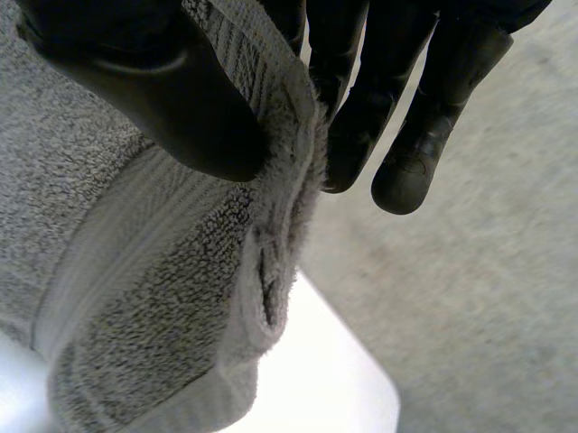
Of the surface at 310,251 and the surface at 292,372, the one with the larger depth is the surface at 310,251.
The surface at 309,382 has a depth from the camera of 22.3 inches.
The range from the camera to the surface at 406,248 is 26.7 inches.
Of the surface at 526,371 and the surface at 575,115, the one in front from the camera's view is the surface at 575,115.
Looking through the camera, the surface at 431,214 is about 25.6 inches away.
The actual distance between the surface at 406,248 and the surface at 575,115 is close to 13.2 inches.
